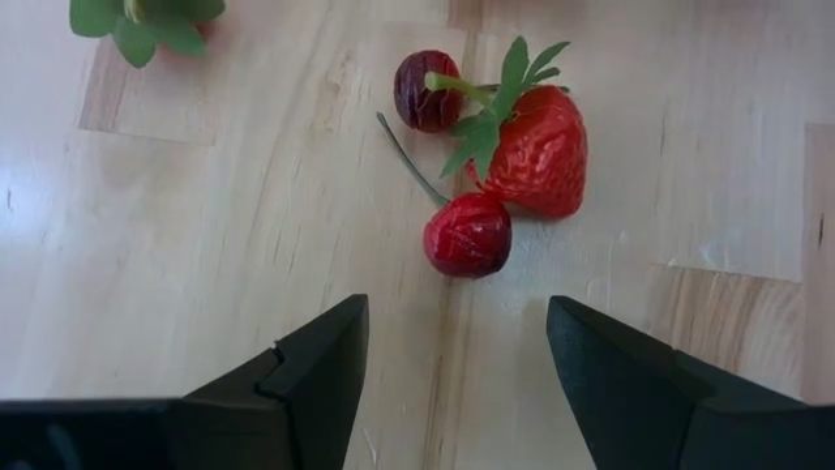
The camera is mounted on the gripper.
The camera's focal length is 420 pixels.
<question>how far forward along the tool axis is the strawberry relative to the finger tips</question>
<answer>0.5 centimeters</answer>
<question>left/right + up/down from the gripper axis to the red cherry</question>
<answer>0.2 centimeters right, 2.0 centimeters up</answer>
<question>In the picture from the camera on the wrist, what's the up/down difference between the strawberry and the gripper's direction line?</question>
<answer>4.5 centimeters up</answer>
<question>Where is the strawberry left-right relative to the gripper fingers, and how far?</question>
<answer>1.7 centimeters right</answer>
